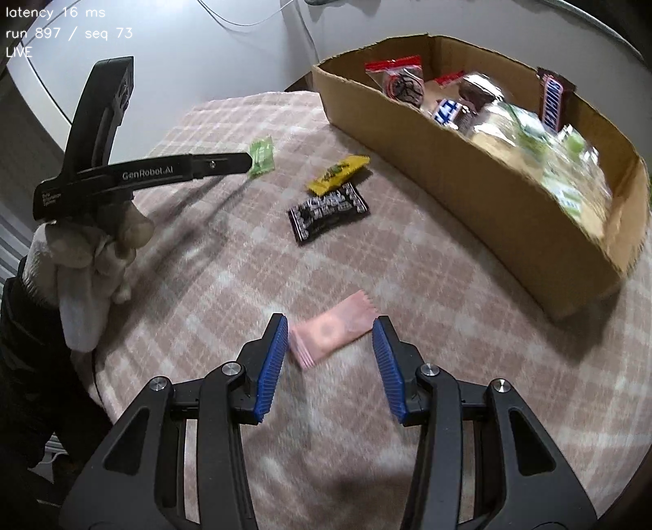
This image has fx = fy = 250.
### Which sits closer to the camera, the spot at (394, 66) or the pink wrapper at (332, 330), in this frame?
the pink wrapper at (332, 330)

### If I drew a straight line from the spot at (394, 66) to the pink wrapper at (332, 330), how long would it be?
approx. 8.6 inches

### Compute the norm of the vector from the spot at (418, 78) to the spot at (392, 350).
approx. 8.0 inches

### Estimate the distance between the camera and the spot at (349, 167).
approx. 6.7 inches

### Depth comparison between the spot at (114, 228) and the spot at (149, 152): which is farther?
the spot at (149, 152)

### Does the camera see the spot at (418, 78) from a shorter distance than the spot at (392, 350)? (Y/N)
N

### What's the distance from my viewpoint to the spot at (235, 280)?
approx. 6.3 inches

